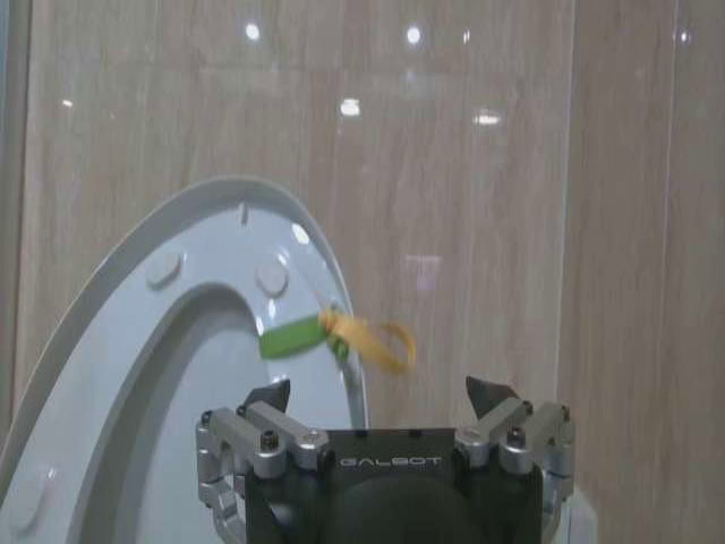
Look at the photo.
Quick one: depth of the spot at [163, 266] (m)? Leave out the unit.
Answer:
0.411
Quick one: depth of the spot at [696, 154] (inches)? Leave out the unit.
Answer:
14.5
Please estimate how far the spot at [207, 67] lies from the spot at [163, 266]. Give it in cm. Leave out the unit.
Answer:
39.9
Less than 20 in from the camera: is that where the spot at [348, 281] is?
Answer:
no
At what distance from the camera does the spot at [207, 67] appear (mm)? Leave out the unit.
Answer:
681
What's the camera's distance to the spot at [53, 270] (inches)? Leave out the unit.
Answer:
29.3
